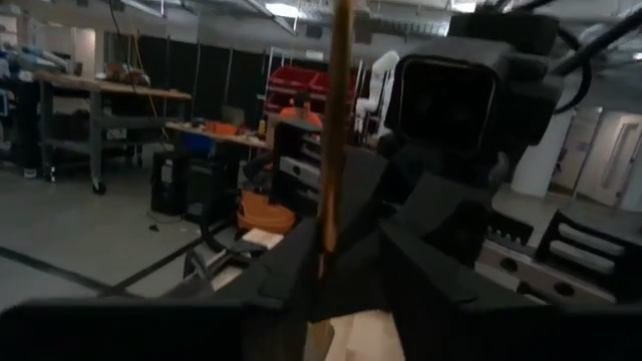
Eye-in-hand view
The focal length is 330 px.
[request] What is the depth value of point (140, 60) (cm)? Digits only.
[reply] 409.7
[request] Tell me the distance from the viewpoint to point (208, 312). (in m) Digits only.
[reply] 0.035
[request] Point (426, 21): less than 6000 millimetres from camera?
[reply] yes
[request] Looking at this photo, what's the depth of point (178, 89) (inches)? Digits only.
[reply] 157.2
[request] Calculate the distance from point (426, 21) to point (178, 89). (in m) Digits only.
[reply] 3.324
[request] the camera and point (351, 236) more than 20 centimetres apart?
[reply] no
